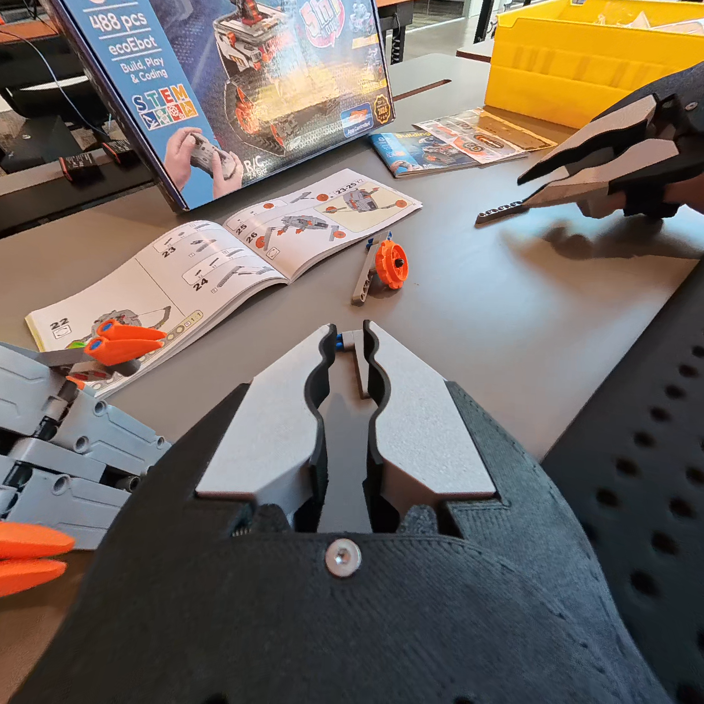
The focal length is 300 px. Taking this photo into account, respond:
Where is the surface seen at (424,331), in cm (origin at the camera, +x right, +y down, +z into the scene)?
(5.7, -1.6, 23.0)

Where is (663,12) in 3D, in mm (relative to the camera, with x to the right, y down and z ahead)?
(451, -491, 427)

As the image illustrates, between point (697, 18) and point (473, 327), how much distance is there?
0.61 metres

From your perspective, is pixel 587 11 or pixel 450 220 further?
pixel 587 11

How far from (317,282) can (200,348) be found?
0.11 m

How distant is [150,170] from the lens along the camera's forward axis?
29.2 centimetres

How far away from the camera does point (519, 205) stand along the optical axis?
0.31 metres

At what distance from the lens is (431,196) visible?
343 millimetres

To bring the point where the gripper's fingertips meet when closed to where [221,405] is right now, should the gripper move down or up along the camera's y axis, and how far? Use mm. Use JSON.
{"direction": "down", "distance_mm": 30}

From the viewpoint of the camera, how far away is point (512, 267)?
26.9 cm

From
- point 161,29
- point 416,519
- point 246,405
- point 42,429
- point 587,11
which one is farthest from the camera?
point 587,11

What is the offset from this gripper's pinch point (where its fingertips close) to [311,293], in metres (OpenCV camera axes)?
(-0.035, -0.037, 0.106)

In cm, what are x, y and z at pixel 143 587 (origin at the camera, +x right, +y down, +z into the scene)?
(-3.5, 4.0, 5.0)

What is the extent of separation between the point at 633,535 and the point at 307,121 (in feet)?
1.46

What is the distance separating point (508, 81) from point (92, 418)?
0.66 meters

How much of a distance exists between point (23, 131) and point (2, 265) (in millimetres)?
1556

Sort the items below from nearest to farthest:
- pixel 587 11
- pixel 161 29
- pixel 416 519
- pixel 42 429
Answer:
pixel 416 519, pixel 42 429, pixel 161 29, pixel 587 11

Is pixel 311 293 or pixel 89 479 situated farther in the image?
pixel 311 293

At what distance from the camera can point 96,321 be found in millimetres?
242

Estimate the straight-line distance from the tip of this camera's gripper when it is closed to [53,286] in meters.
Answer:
0.30

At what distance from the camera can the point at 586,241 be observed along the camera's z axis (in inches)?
11.32

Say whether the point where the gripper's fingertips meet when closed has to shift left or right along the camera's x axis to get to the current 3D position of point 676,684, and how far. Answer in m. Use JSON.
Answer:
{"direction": "right", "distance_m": 0.117}

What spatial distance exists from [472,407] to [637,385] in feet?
0.54

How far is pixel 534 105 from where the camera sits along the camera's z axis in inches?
17.87

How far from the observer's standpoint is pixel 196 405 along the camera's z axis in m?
0.20

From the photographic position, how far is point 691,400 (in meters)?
0.17

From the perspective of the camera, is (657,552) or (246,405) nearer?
(246,405)
